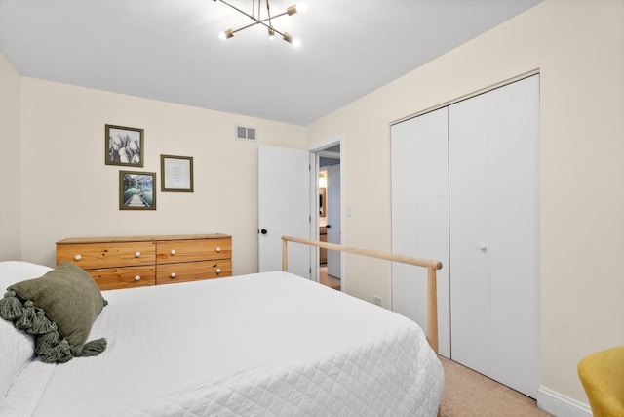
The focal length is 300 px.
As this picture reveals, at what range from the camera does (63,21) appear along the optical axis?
1.93 m

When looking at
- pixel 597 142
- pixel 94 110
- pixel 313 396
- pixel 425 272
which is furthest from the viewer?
pixel 94 110

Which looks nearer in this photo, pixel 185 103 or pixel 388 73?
pixel 388 73

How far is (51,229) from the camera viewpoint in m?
2.82

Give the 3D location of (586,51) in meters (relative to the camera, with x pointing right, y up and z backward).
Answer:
(1.48, 0.84, -1.59)

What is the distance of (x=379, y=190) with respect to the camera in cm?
298

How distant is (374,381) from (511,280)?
1328 mm

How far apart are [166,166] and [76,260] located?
4.19 ft

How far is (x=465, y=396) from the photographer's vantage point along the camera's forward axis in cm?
189

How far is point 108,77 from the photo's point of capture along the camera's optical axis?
273 cm

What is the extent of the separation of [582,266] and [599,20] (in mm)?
1292

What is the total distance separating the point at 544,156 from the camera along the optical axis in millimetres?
1761

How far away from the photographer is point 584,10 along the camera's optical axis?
1597 millimetres

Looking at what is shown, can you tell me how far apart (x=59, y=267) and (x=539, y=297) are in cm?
278

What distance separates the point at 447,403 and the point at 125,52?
132 inches

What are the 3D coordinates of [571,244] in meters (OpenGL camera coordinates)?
(1.44, -0.20, -1.65)

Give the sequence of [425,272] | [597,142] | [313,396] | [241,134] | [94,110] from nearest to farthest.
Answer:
[313,396]
[597,142]
[425,272]
[94,110]
[241,134]

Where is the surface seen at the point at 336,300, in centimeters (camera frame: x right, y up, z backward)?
(15, -54, -174)

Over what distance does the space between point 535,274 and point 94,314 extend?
243cm

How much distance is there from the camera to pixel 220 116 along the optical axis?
145 inches

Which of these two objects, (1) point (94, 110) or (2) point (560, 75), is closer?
(2) point (560, 75)

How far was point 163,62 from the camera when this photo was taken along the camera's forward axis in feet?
8.10

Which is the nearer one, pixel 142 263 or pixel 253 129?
pixel 142 263
